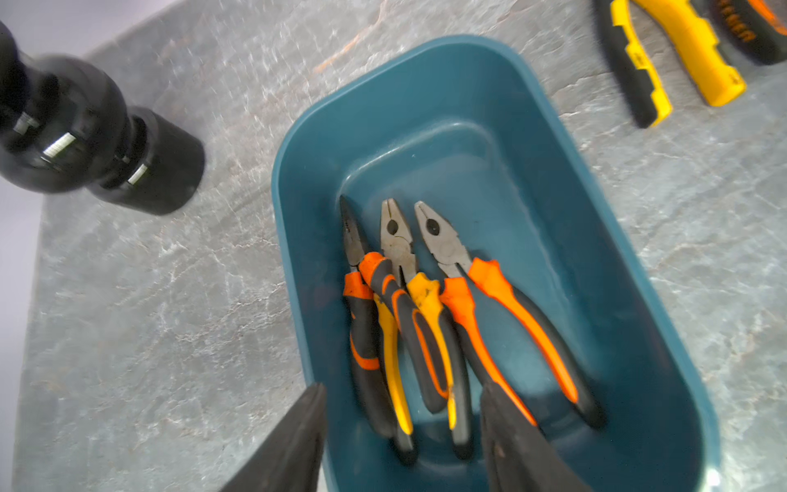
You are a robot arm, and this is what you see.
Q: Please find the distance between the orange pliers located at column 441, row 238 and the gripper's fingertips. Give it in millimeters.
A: About 113 mm.
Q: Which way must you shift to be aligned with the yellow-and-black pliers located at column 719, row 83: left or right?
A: It's right for the yellow-and-black pliers located at column 719, row 83.
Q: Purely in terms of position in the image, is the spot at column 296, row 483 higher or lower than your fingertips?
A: The spot at column 296, row 483 is lower in the image.
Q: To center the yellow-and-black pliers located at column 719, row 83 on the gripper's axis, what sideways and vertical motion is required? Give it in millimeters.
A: Move the gripper 200 mm right and 94 mm up.
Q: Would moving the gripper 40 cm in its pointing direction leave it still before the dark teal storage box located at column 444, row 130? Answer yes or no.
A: no
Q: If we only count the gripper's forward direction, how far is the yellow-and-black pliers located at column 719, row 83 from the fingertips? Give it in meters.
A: Still 0.132 m.
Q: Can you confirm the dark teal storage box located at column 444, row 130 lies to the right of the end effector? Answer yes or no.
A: yes
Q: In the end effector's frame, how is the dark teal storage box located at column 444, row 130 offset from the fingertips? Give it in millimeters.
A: In the end effector's own frame, reaching the dark teal storage box located at column 444, row 130 takes a move of 38 mm right, 63 mm up and 173 mm forward.
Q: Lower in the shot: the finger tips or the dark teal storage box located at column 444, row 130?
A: The finger tips are lower in the shot.
